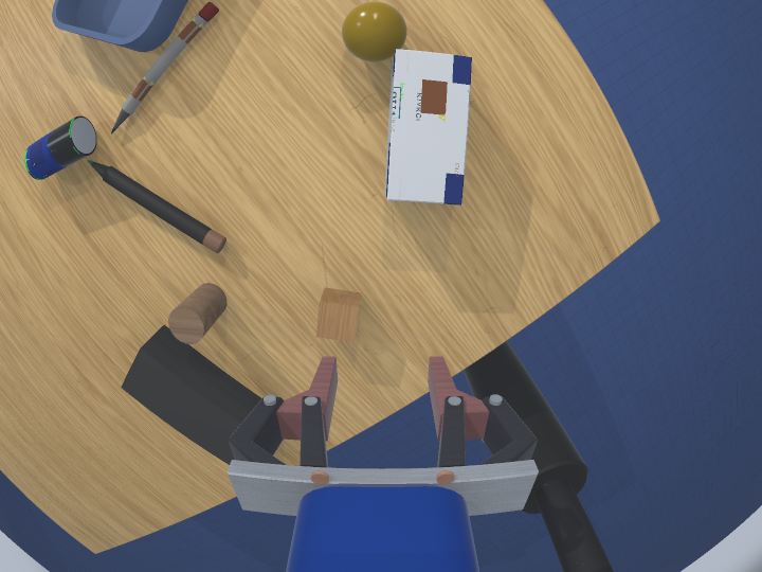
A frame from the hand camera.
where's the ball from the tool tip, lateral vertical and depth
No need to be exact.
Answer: 5 mm left, 159 mm up and 83 mm forward to get there.
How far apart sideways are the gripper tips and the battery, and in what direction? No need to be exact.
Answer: 236 mm left to line up with the battery.
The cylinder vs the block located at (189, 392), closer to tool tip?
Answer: Pretty sure it's the cylinder.
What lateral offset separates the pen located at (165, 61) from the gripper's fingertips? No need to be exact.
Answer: Roughly 151 mm left for the pen located at (165, 61).
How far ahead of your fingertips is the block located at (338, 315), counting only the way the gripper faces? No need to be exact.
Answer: 89 mm ahead.
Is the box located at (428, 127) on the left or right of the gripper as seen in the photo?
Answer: Right, I think.
